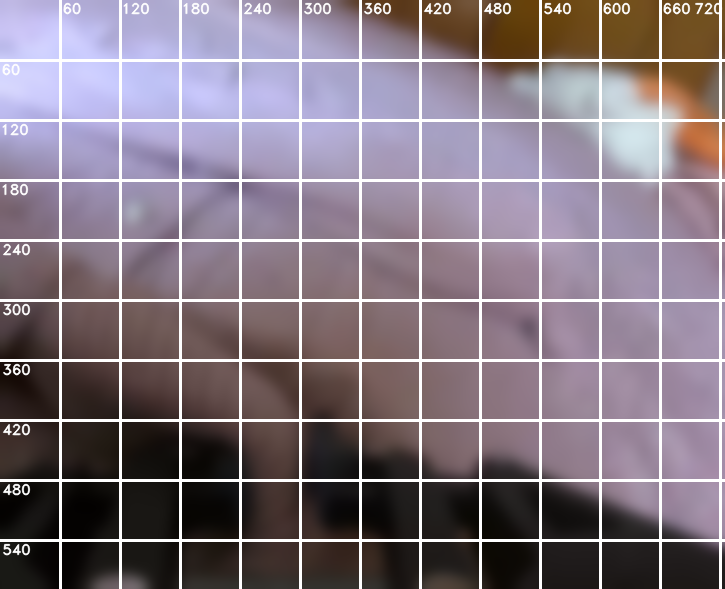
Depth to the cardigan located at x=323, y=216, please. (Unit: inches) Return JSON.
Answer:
{"estimate_in": 12.1}
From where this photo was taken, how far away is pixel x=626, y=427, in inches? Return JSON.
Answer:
{"estimate_in": 10.7}
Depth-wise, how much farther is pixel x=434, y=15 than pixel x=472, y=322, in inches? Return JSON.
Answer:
{"estimate_in": 93.9}
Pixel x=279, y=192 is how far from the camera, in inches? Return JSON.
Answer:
{"estimate_in": 12.2}
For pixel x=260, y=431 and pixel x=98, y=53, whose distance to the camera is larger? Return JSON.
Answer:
{"estimate": "pixel x=98, y=53"}
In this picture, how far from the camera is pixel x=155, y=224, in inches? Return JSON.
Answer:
{"estimate_in": 9.4}
